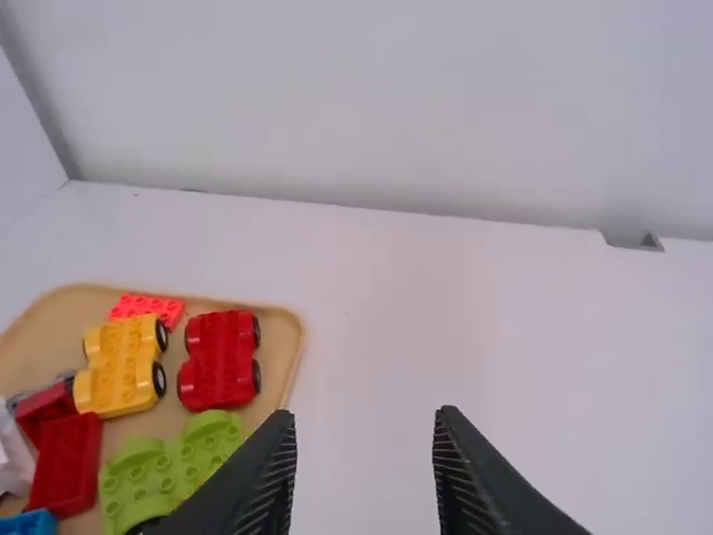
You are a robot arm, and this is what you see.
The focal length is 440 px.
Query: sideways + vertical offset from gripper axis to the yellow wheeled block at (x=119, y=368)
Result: left by 197 millimeters, then down by 148 millimeters
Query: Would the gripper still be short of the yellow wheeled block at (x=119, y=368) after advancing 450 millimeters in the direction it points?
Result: no
